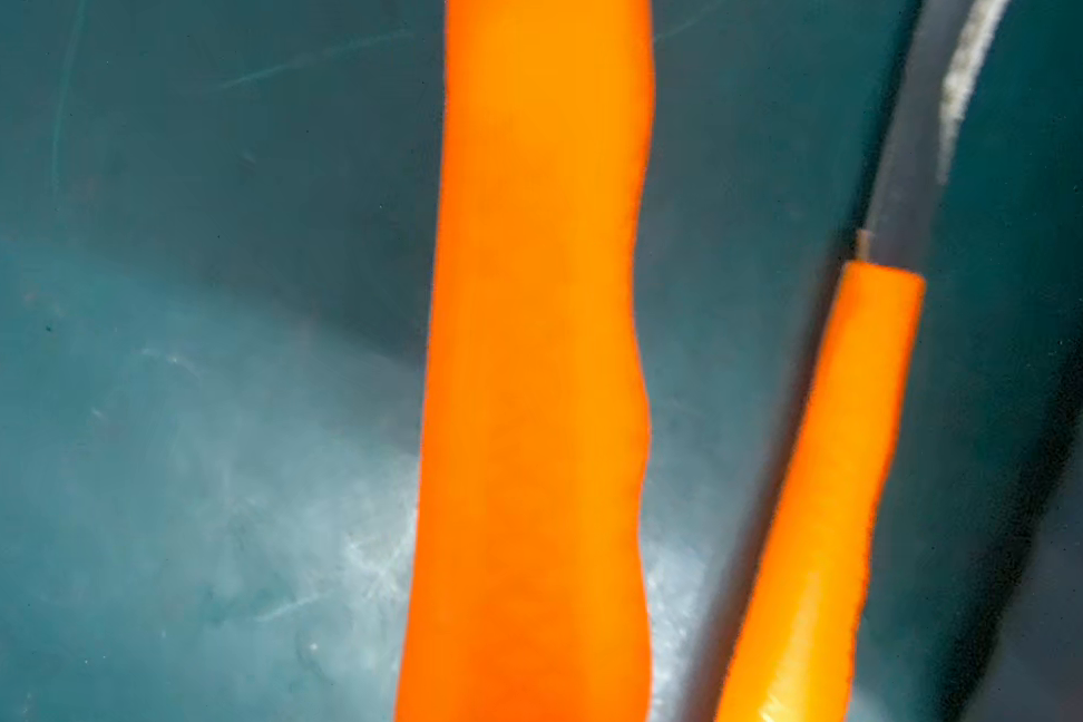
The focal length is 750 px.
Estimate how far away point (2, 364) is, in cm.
14.1
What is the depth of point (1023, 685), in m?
0.146
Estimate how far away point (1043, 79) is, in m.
0.135
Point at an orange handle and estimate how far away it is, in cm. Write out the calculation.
Pixel: (788, 679)
Opposite edges: (751, 594), (861, 613)
Size in pixels = √((861 − 751)² + (613 − 594)²) = 112 px
Actual size ≈ 2.2 cm
Depth = focal length × actual size / size in pixels = 750 × 2.2 / 112 = 14.7 cm
